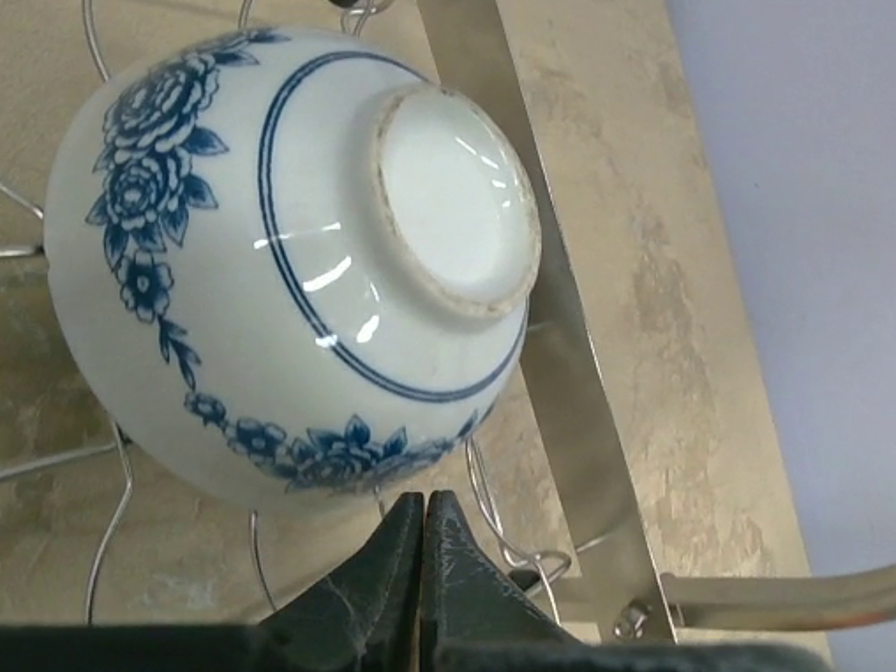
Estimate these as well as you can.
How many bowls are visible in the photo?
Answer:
One bowl.
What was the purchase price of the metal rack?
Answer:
The photo cannot show that.
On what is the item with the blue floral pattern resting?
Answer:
On a metal wire rack.
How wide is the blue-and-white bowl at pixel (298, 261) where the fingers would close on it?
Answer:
Just about 0.100 m.
